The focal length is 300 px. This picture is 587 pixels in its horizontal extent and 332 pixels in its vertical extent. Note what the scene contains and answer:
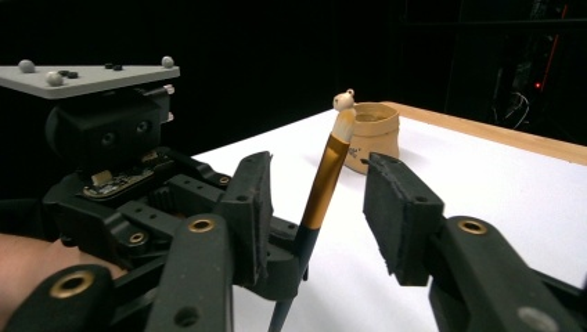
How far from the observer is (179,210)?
0.169m

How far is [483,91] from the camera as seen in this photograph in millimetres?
1437

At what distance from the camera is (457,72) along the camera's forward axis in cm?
134.5

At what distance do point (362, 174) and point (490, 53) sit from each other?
1.353 m

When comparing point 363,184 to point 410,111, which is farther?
point 410,111

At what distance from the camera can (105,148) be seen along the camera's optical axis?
13.7cm

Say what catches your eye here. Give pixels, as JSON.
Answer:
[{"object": "brush", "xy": [319, 198]}]

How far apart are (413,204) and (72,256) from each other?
0.176 m

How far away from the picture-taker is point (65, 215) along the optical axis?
0.137 meters

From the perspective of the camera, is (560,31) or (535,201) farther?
(560,31)

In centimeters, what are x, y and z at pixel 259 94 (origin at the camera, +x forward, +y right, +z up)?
(97.3, -10.8, 23.0)

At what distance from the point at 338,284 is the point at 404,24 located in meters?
1.383

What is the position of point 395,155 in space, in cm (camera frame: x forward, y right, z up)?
(40.1, 13.6, 1.4)

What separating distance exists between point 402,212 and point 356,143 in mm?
320

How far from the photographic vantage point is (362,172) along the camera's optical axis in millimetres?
404

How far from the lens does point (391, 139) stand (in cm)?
38.4

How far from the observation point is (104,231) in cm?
12.8

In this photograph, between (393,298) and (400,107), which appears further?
(400,107)
